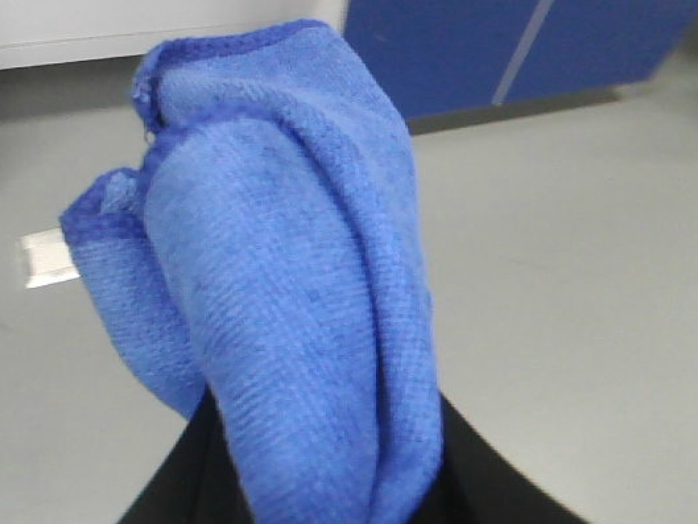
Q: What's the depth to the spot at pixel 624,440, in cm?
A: 114.7 cm
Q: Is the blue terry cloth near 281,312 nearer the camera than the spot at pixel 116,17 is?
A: yes
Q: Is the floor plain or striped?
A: Plain
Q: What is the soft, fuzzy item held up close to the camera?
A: A blue cloth
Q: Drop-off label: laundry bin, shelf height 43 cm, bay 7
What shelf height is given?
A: 43 cm
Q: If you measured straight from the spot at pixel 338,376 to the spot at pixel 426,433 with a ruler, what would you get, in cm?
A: 1.5 cm
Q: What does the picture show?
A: A folded blue cloth is held by a dark gripper above a pale grey surface, with white and dark blue panels behind it.
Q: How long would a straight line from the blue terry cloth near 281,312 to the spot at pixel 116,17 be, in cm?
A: 144.8 cm
